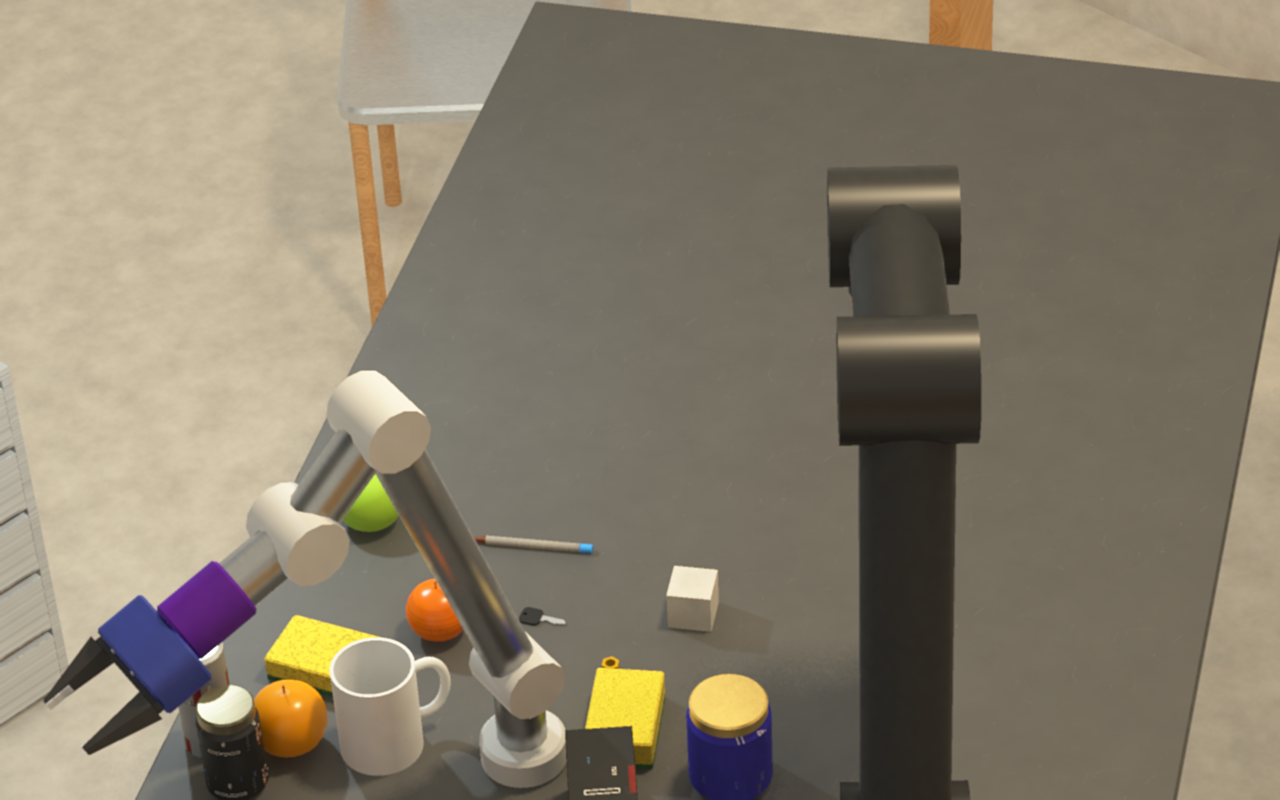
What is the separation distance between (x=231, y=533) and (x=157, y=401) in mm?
342

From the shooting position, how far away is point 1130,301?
3910mm

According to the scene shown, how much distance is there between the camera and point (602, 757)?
3.274m

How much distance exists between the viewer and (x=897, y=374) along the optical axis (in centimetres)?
283.7

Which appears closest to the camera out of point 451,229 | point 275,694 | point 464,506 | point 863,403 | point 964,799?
point 863,403

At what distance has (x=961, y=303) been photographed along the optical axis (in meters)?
3.920

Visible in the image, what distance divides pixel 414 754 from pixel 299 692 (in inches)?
5.06

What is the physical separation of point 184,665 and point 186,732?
0.438 m

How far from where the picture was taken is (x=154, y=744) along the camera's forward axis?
4.735m

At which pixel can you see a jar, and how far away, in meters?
(729,738), 3.276 meters

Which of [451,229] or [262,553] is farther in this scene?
[451,229]

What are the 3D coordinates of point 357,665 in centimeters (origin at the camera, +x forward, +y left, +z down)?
(338.8, 27.8, 26.1)

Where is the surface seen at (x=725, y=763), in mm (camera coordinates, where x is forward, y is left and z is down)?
(3291, -82, 347)

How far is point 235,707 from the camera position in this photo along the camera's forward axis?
10.851 feet

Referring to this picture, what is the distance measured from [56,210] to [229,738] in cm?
255.1

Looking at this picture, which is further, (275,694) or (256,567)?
(275,694)

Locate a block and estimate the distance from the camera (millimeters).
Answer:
(692, 598), 3494 millimeters

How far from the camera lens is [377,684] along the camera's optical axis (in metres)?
3.412

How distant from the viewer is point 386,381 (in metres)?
3.030
